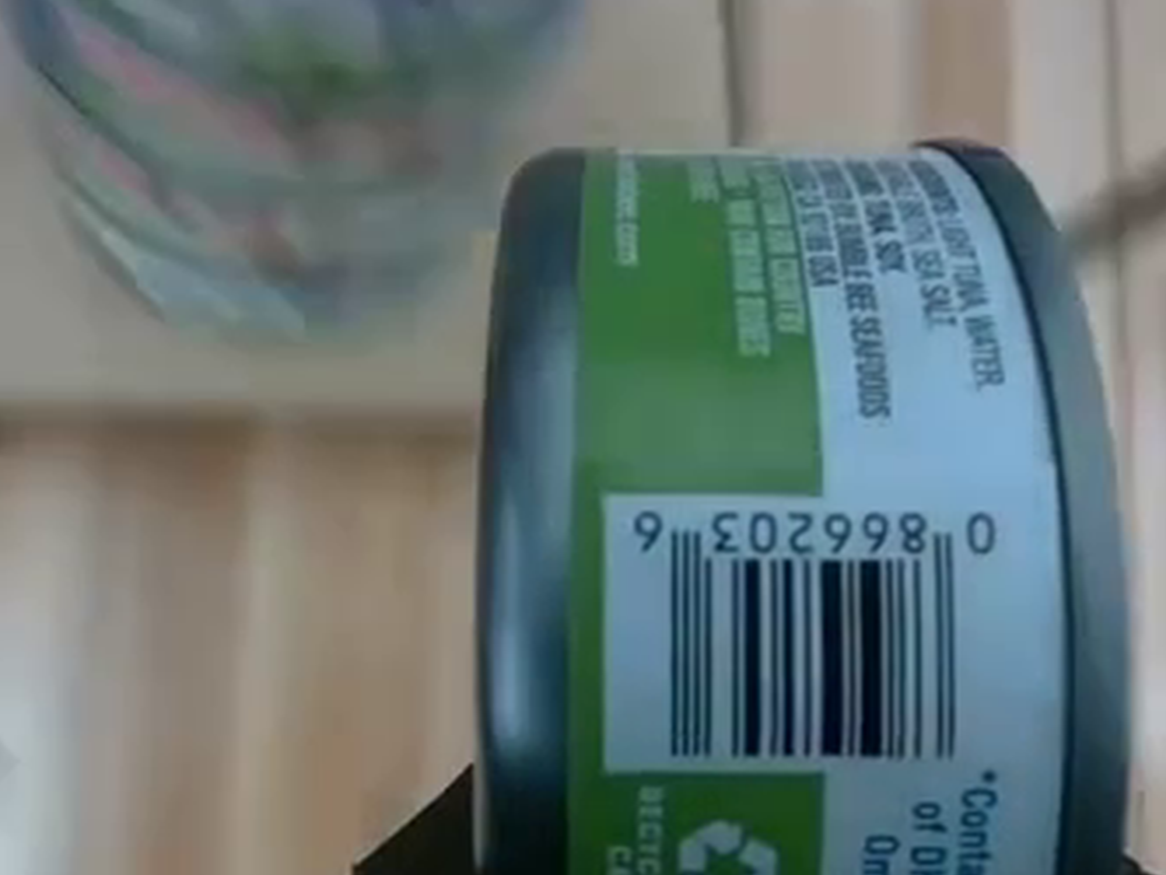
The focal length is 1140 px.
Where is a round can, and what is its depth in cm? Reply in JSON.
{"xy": [807, 635], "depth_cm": 6.3}
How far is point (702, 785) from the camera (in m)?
0.062
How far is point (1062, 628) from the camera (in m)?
0.064
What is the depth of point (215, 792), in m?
0.261
